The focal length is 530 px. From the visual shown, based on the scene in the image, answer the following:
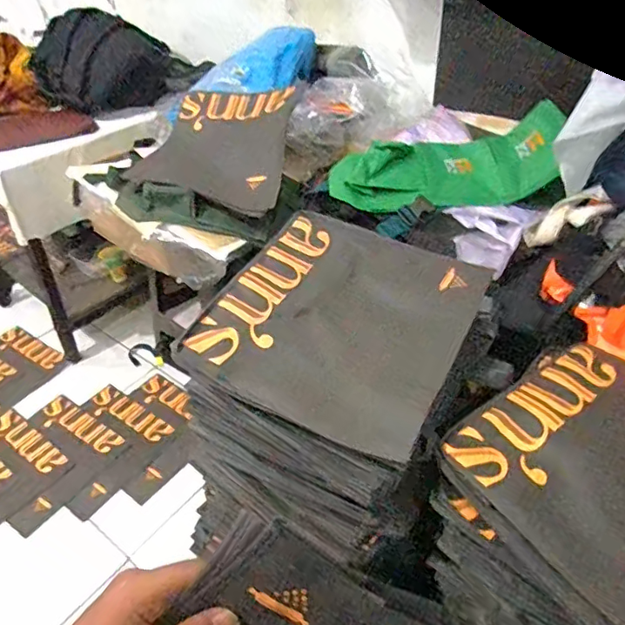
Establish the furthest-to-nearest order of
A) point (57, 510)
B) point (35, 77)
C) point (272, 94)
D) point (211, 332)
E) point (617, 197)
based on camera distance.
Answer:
1. point (35, 77)
2. point (57, 510)
3. point (272, 94)
4. point (617, 197)
5. point (211, 332)

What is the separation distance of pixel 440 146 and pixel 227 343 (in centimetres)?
65.0

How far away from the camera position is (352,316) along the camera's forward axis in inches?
23.99

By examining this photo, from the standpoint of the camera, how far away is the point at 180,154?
111.5cm

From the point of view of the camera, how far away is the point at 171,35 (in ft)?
5.453

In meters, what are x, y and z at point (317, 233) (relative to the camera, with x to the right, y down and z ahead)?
(0.006, -0.106, 0.710)

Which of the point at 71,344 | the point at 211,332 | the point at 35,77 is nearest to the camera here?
the point at 211,332

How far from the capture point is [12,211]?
125.2 cm

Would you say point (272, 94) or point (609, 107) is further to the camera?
point (272, 94)

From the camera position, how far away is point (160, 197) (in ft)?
3.216

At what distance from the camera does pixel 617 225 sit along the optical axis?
0.669 meters

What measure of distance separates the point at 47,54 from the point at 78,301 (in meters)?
0.724

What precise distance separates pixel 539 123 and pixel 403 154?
24.7 centimetres

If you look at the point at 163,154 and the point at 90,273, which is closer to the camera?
the point at 163,154

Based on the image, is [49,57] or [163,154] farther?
[49,57]

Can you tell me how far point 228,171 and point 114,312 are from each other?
2.873ft

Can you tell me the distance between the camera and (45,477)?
131.5 cm

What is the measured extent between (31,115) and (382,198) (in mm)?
1101

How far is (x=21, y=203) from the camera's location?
1277 millimetres

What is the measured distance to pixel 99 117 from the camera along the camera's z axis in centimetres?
149.2

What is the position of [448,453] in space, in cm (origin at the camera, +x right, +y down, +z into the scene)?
(13.4, 13.9, 51.8)

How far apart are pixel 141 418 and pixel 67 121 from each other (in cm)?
85.9

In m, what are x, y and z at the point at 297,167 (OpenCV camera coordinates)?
(-0.031, -0.293, 1.062)
